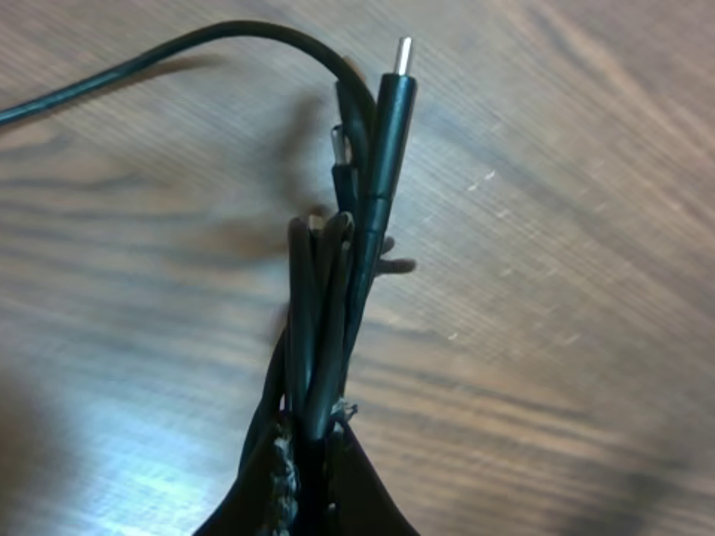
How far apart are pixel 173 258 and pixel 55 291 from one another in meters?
0.049

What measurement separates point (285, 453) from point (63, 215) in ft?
0.543

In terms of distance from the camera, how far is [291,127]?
210 millimetres

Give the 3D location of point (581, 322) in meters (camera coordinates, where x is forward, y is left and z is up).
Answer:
(0.262, -0.116, -0.028)

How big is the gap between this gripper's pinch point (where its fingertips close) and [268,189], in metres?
0.137

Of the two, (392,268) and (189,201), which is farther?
(392,268)

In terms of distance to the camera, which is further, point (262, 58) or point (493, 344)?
point (493, 344)

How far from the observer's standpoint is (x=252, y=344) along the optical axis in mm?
216

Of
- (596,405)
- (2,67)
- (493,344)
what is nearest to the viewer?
(2,67)

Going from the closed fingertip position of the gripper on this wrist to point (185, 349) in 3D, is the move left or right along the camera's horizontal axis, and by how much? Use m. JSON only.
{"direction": "left", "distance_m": 0.067}

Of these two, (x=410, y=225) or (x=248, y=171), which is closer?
(x=248, y=171)

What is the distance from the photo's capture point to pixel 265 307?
0.707 ft

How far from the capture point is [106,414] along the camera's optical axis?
20.1cm

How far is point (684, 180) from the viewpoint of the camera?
26.9cm

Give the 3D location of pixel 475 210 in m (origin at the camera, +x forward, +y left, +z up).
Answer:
(0.238, -0.056, 0.028)

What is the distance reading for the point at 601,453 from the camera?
27.5 cm

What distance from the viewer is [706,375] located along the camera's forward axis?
28.9 cm

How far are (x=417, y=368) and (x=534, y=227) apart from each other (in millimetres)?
91

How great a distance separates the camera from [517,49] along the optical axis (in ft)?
0.771

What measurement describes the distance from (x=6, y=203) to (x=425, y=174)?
179 millimetres

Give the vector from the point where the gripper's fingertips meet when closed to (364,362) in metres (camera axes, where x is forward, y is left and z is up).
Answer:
(0.136, -0.011, -0.011)

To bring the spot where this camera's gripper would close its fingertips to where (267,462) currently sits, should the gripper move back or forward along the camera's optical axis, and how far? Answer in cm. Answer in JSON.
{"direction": "back", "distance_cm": 2.4}

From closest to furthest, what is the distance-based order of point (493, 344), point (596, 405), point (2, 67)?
point (2, 67) → point (493, 344) → point (596, 405)

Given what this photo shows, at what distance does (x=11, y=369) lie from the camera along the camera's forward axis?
189 mm

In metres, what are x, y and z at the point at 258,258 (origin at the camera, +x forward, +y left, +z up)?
(0.212, 0.044, 0.004)

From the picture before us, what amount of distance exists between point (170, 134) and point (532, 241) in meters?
0.178

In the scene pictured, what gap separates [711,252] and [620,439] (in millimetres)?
115
